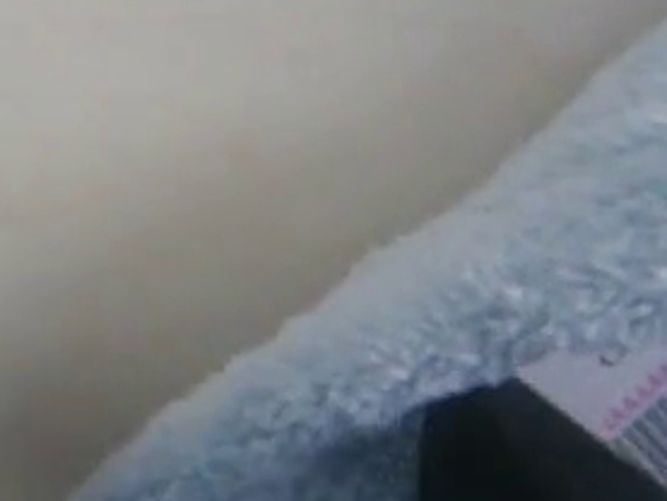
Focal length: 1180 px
Query: How far off is the spot at x=398, y=429 from whoever took this picture? Measure in meters.
Result: Its depth is about 0.13m.
Query: Depth to the spot at x=533, y=487, please. Measure in meters.
Result: 0.10m, roughly.
Query: Please tell me the depth of the spot at x=557, y=145 as seen from the camera. Measure in meters.
Result: Maybe 0.13m.
Query: Checking: how far is the spot at x=121, y=343 from my camera right now? Measure in meters.
Result: About 0.13m from the camera.
Query: I need the actual distance from the spot at x=497, y=49 to the spot at x=398, y=429, not the on-screen one. Measure in meters.
Result: Approximately 0.04m.
Query: Q: distance between the spot at x=99, y=350 and the spot at x=37, y=131? Measure in meters.
Result: The distance is about 0.03m.
Query: How far from the camera would you say the spot at x=37, y=131 is? Measure in meters.
Result: 0.13m from the camera.
